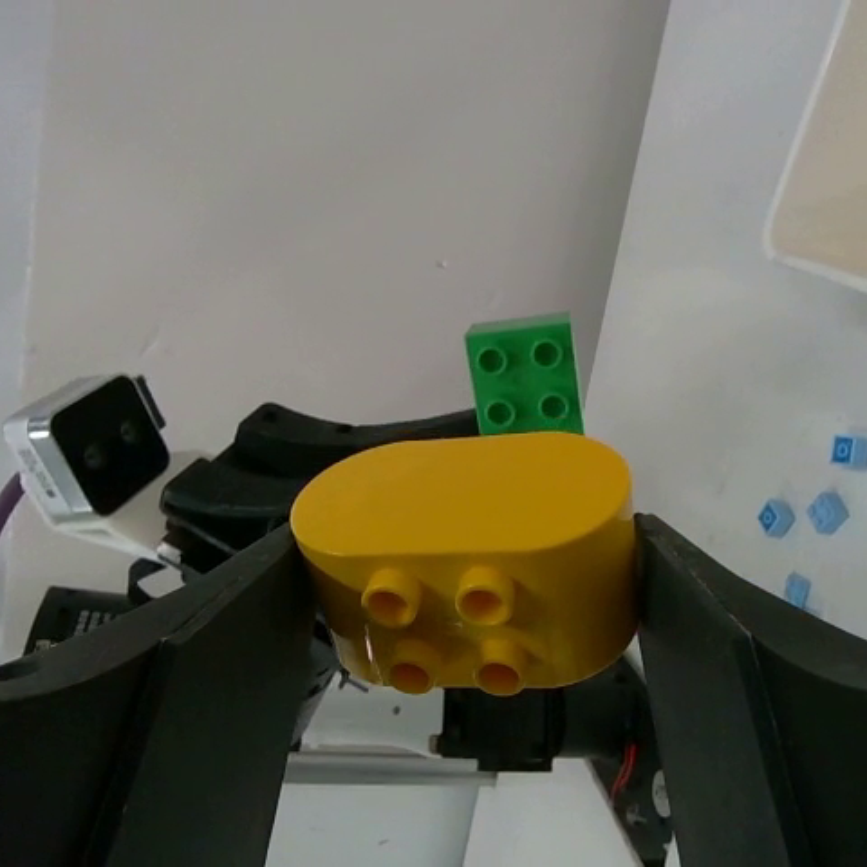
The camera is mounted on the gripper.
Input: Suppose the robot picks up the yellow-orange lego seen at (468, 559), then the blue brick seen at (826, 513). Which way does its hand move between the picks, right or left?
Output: right
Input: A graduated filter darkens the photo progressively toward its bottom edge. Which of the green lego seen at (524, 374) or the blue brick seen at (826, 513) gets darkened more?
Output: the blue brick
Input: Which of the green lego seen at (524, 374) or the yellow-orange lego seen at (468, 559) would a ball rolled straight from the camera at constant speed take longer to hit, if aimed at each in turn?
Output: the green lego
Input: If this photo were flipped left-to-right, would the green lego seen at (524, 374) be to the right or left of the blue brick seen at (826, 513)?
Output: right
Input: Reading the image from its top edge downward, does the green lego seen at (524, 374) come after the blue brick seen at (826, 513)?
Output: no
